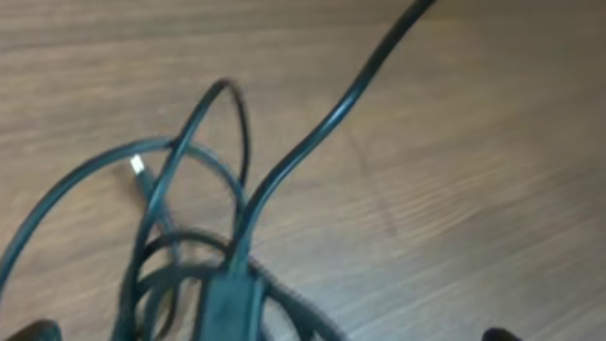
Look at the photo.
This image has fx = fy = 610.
Input: does the camera sit more than 6 inches from the surface at (202, 194)
Return a boolean.
Output: true
Input: So how far away from us is the surface at (463, 317) in this picture in inches?
Output: 13.1 inches
Input: Let me know the depth of the surface at (172, 101). I need it in inches.
Output: 11.7 inches
Input: Estimate the camera's range to the surface at (176, 176). I need it in inches.
Output: 11.1 inches
Input: Give the depth of the surface at (362, 215) relative to the camera. I need it in inches.
Output: 12.9 inches
Input: What's the distance to the surface at (312, 164) from the camera position in inches?
Output: 12.8 inches
Input: please estimate depth for the surface at (12, 192)
I need it in inches.
Output: 9.5 inches
